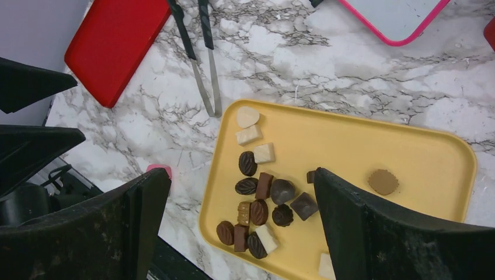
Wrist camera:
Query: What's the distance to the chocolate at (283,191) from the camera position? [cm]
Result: 32.3 centimetres, roughly.
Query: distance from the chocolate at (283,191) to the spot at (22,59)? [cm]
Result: It comes to 63.1 centimetres.
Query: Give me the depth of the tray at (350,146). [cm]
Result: Maybe 31.5 centimetres.
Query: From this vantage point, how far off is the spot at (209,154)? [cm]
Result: Looks like 40.0 centimetres.
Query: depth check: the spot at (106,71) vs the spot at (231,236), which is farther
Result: The spot at (106,71) is farther.
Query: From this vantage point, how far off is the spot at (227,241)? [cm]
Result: The spot at (227,241) sits about 35.5 centimetres away.
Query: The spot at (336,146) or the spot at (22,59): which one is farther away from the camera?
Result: The farther one is the spot at (22,59).
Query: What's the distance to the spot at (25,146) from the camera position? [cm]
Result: 19.5 centimetres, roughly.
